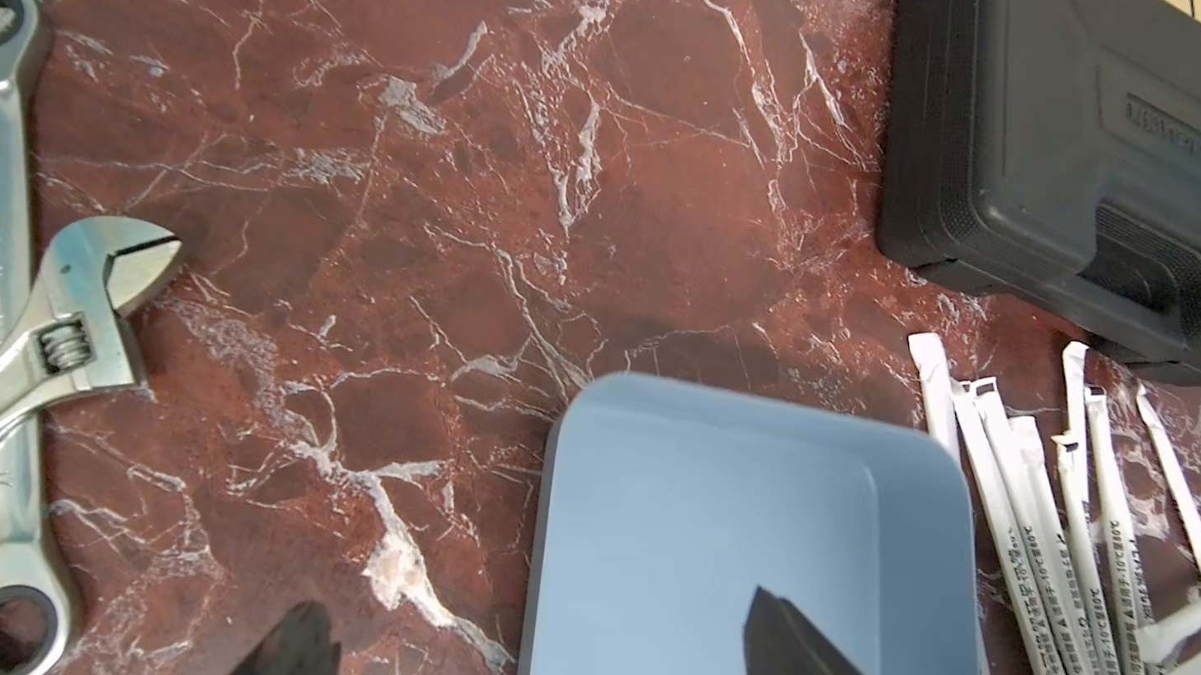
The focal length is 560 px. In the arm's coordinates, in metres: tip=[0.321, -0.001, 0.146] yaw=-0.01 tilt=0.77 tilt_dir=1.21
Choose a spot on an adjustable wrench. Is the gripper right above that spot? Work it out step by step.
Adjustable wrench: pixel (69, 349)
Where the gripper would land: (433, 528)
Offset right in the image ≈ -0.123 m
Offset up in the image ≈ 0.058 m
Image right, in the arm's axes = (cos(yaw), sin(yaw)) = (cos(-0.01), sin(-0.01)) = (1.000, -0.010)
Image up, in the arm's axes = (-sin(yaw), cos(yaw)) = (0.010, 1.000)
Move = offset right * image right + offset up * image up = -0.123 * (1.000, -0.010) + 0.058 * (0.010, 1.000) = (-0.122, 0.059) m
Target = tip + move = (0.321, -0.001) + (-0.122, 0.059) = (0.199, 0.058) m
Distance to move = sqrt((-0.122)^2 + 0.059^2) = 0.136 m
Lined up (within 0.02 m)? 0.136 >= 0.02, so no
